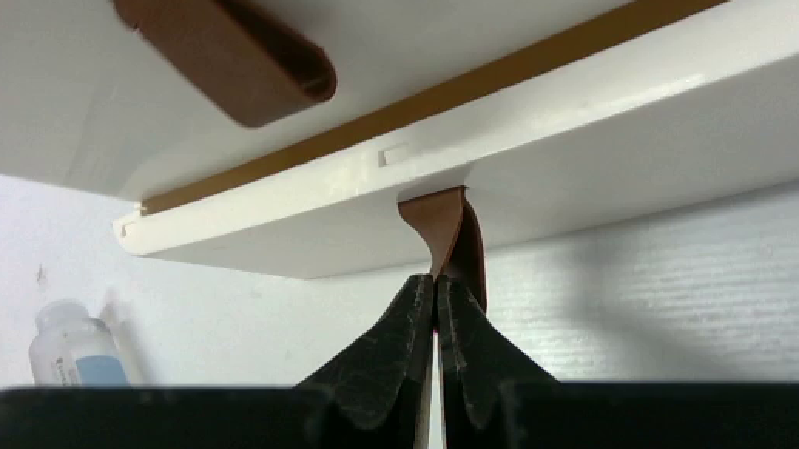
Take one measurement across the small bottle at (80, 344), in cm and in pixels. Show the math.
Actual size: about 4.4 cm
Edge pixels: (31, 344), (114, 344)
Size in the image = 114 - 31 = 83 px
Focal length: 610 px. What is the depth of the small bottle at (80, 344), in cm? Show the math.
Depth = focal length * actual size / size in the image = 610 * 4.4 / 83 = 32.3 cm
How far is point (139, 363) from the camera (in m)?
0.326
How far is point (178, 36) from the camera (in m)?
0.103
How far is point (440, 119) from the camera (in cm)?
13.1
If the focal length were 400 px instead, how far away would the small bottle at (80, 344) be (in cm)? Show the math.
Depth = focal length * actual size / size in the image = 400 * 4.4 / 83 = 21.2 cm
